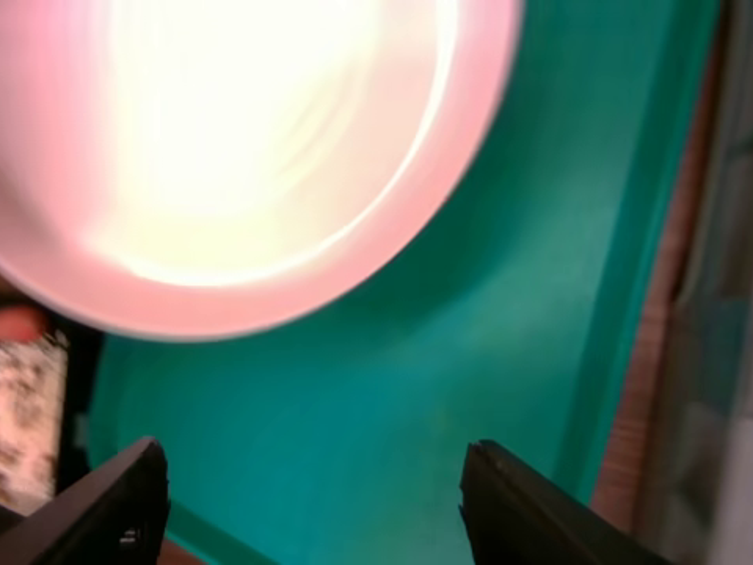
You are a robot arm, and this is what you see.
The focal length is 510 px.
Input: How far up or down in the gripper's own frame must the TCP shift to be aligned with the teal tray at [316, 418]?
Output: It's 12.0 cm down in the gripper's frame.
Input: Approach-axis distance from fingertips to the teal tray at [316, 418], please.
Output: Still 15.9 cm.
